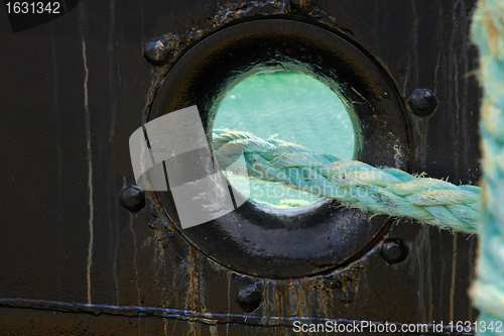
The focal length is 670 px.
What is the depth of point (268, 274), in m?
0.960
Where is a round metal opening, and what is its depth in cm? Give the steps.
Pixel: (318, 220)
Edge pixels: (275, 18), (301, 274)
Apparent size = √((301 − 275)² + (274 − 18)²) = 257 px
Physical size ≈ 36.5 cm
Distance = focal length × physical size / apparent size = 670 × 36.5 / 257 = 95.2 cm
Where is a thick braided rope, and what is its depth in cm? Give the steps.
Pixel: (353, 181)
Edge pixels: (214, 144), (478, 215)
Apparent size = √((478 − 214)² + (215 − 144)²) = 273 px
Physical size ≈ 38.1 cm
Distance = focal length × physical size / apparent size = 670 × 38.1 / 273 = 93.5 cm
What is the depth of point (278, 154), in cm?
101.2
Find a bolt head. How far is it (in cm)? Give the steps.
Pixel: (423, 102)
Edge pixels: (409, 98), (436, 106)
Apparent size = √((436 − 409)² + (106 − 98)²) = 28 px
Physical size ≈ 3.8 cm
Distance = focal length × physical size / apparent size = 670 × 3.8 / 28 = 90.9 cm
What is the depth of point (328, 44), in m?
0.913
